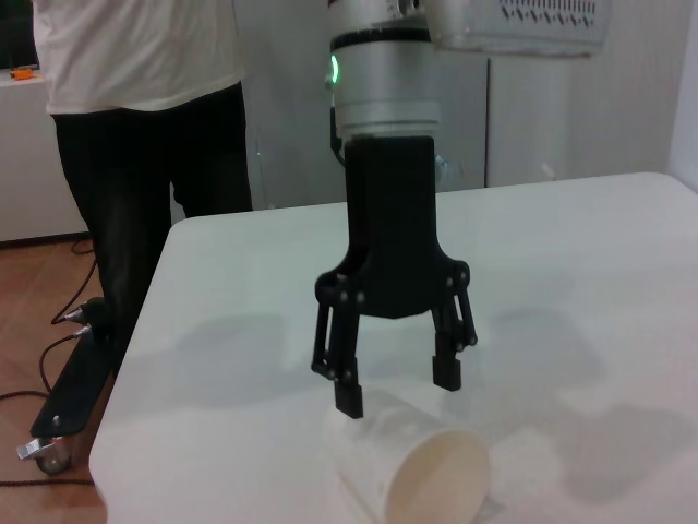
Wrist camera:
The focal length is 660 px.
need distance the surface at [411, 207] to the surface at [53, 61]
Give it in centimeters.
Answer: 87.2
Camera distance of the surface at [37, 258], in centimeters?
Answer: 228.1
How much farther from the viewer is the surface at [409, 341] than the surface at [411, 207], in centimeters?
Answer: 22.1
